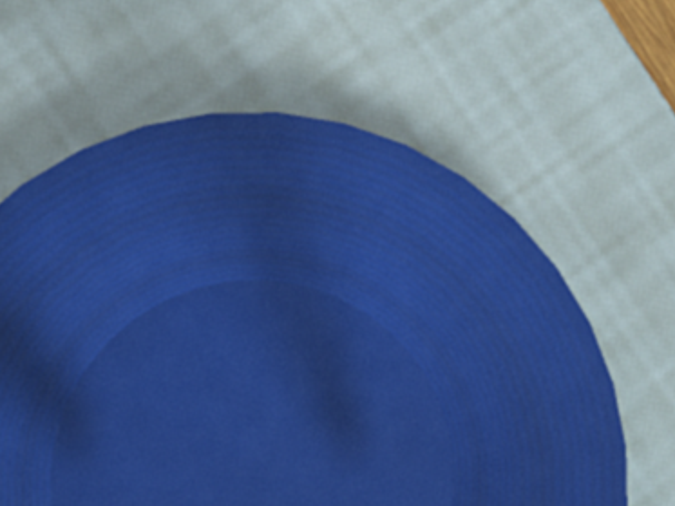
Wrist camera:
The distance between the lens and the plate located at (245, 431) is 6.6 in.
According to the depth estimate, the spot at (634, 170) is 7.4 in from the camera.
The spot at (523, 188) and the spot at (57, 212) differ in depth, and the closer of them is the spot at (57, 212).
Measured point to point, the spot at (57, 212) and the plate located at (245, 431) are 2.8 in apart.
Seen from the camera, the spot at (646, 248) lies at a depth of 7.4 in.
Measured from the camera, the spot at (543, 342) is 6.6 in away.
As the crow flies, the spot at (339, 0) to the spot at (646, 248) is 4.2 in.
